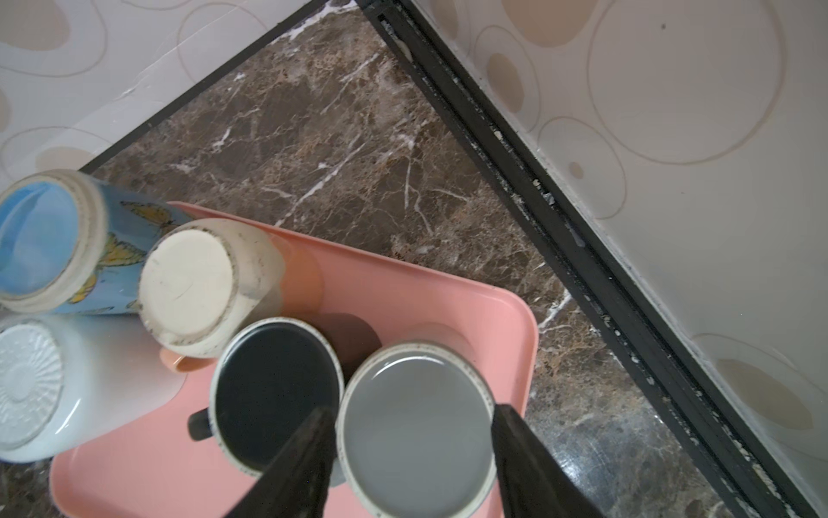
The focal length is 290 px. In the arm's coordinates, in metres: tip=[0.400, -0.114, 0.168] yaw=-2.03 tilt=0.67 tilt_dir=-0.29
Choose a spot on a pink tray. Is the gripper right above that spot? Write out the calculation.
Pink tray: at (142, 472)
Spot straight below the gripper: (421, 391)
Offset right in the picture ≈ -0.259 m
Offset up in the picture ≈ -0.095 m
Picture right, in the arm's axes = (cos(yaw), sin(yaw)) = (cos(-2.03), sin(-2.03)) = (-0.443, -0.896)
Picture up, in the arm's axes = (-sin(yaw), cos(yaw)) = (0.896, -0.443)
Move = offset right · picture right + offset up · picture up = -0.259 · (-0.443, -0.896) + (-0.095) · (0.896, -0.443) = (0.030, 0.274) m
Goal = tip + move = (0.400, -0.114) + (0.030, 0.274) = (0.430, 0.160) m
Length of the move = √(0.030² + 0.274²) = 0.276 m
Lined up (within 0.02 m)? 0.276 ≥ 0.02, so no
